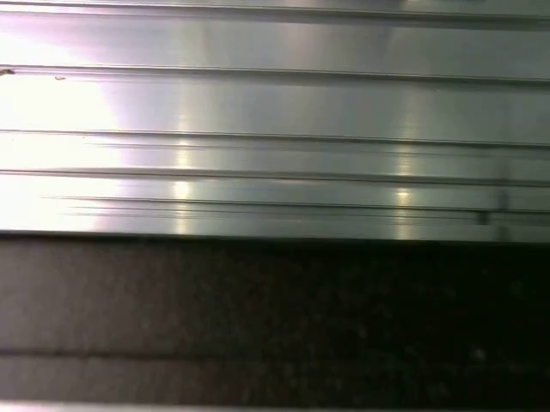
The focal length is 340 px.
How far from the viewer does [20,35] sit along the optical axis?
0.679 feet

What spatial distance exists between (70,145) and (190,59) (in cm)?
9.4

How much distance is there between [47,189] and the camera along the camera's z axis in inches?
8.57

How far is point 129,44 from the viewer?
207mm

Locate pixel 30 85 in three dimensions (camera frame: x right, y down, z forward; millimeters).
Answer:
(-153, -78, 209)

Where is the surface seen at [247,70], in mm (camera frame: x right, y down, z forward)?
(-17, -86, 208)

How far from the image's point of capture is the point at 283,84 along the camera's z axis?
0.21m

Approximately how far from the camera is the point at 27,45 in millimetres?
207

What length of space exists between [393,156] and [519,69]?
92 mm

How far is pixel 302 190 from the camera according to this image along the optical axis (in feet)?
0.71

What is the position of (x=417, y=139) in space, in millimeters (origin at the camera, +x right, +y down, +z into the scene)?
(88, -44, 211)

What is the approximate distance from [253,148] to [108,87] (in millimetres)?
97

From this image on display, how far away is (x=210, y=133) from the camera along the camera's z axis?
21.3 centimetres

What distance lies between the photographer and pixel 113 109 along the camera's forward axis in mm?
212

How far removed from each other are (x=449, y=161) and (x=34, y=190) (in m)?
0.27

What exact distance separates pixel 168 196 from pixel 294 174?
0.08 m

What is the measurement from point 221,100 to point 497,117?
0.560ft

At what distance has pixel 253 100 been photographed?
21.0cm
